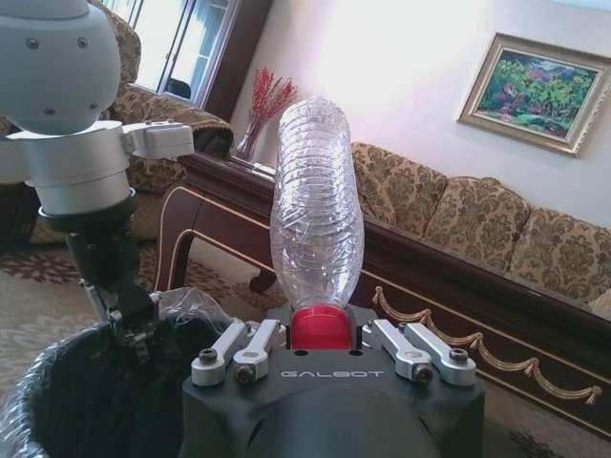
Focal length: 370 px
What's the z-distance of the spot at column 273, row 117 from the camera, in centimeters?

It's 308.5 centimeters away.

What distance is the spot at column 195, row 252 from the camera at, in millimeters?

I'd say 1898 millimeters.

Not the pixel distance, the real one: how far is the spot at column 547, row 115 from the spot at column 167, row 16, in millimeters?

That's roughly 3042 millimeters.

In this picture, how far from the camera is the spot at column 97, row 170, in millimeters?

273 millimeters, roughly.

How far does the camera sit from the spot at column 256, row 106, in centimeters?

That's 300.8 centimeters.

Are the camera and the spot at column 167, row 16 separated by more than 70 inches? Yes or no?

Yes.

